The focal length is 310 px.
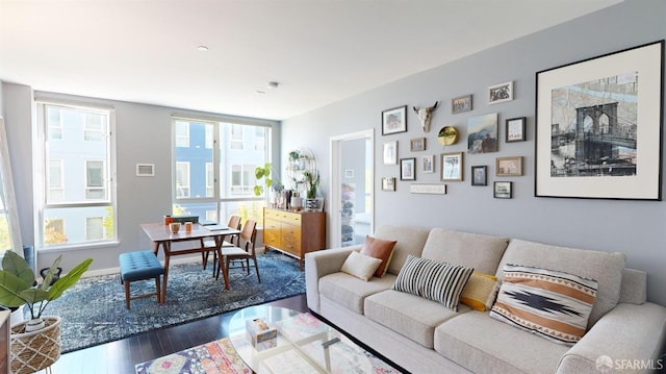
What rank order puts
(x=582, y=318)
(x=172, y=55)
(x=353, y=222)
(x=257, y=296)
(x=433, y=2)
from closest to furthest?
(x=582, y=318) < (x=433, y=2) < (x=172, y=55) < (x=257, y=296) < (x=353, y=222)

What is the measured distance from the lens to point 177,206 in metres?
5.18

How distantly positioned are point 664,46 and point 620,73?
23 cm

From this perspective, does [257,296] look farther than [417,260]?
Yes

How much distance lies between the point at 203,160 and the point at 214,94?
1569mm

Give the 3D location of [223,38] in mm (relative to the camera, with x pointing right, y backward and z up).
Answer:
(-897, -2568, 1216)

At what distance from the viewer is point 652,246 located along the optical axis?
6.49 feet

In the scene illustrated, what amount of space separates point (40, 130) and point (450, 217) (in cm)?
528

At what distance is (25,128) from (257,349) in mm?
4187

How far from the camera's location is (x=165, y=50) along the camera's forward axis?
2793 millimetres

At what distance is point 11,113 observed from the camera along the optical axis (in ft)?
12.4

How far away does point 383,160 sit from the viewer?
3861 mm

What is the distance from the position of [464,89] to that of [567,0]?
1.01 metres

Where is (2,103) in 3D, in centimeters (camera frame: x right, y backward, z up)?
(-390, -371, 98)

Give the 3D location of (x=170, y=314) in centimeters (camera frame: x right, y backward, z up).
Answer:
(-161, -311, -126)

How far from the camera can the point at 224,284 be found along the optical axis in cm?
391

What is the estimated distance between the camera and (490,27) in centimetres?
241

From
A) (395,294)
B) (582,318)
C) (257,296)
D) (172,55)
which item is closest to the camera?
(582,318)

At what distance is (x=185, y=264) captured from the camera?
5000 mm

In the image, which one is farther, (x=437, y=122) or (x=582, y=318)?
(x=437, y=122)

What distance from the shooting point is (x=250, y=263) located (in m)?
5.07

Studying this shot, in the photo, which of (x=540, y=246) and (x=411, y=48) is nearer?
(x=540, y=246)

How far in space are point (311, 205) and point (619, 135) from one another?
3701 millimetres
